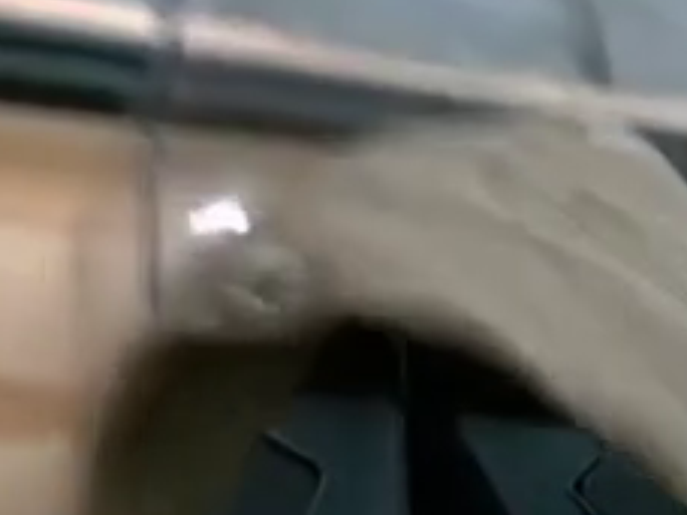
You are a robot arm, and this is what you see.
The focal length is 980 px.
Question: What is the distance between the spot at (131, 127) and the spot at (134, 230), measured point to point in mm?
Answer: 34

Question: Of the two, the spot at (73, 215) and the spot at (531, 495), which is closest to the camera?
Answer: spot at (531, 495)

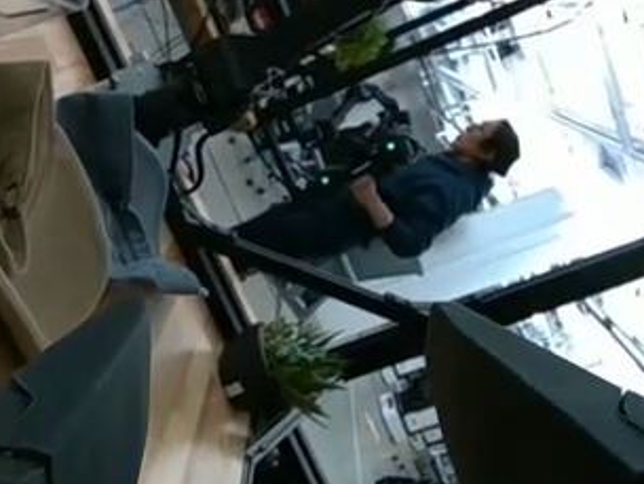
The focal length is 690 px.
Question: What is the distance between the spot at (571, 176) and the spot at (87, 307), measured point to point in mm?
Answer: 4684

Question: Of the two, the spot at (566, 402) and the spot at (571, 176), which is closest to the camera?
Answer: spot at (566, 402)

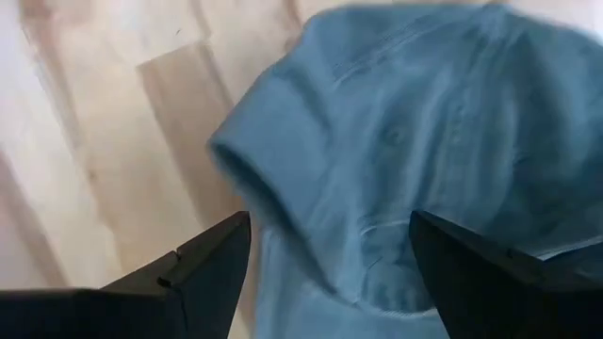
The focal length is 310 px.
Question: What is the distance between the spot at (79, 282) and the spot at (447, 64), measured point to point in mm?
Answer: 238

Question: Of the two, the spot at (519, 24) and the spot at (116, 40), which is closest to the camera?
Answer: spot at (519, 24)

